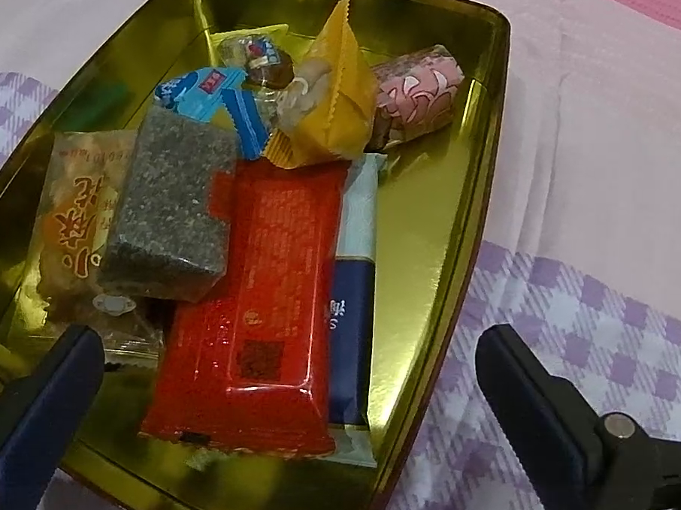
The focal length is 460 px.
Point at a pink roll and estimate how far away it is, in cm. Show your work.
Pixel: (417, 92)
Edges: (396, 57), (426, 132)
Span in pixels = sqrt((426 - 396)^2 + (132 - 57)^2) = 81 px
Real span ≈ 3.6 cm
Depth = focal length * real span / span in pixels = 460 * 3.6 / 81 = 20.4 cm
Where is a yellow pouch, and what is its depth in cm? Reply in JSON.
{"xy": [331, 107], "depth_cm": 14.9}
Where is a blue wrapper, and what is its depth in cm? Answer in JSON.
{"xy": [211, 97], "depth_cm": 20.0}
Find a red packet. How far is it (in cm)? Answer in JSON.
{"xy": [252, 310], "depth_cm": 14.3}
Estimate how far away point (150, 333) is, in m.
0.144
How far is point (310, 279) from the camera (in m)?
0.148
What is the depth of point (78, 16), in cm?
30.2
